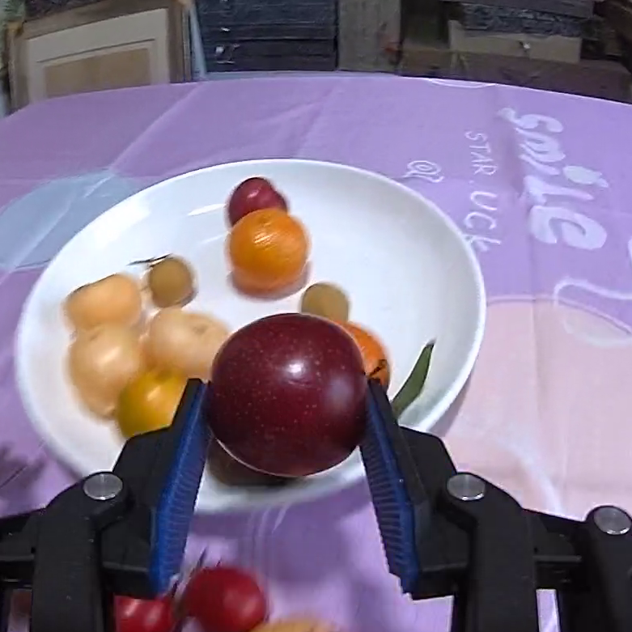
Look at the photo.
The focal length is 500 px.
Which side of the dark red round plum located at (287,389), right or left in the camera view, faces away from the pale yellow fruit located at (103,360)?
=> right
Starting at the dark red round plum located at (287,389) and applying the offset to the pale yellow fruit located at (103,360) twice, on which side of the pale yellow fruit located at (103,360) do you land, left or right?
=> left
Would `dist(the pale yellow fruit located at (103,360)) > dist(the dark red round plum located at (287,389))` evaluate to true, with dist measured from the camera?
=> yes
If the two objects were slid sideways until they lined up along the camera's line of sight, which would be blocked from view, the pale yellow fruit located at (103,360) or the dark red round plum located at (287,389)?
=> the pale yellow fruit
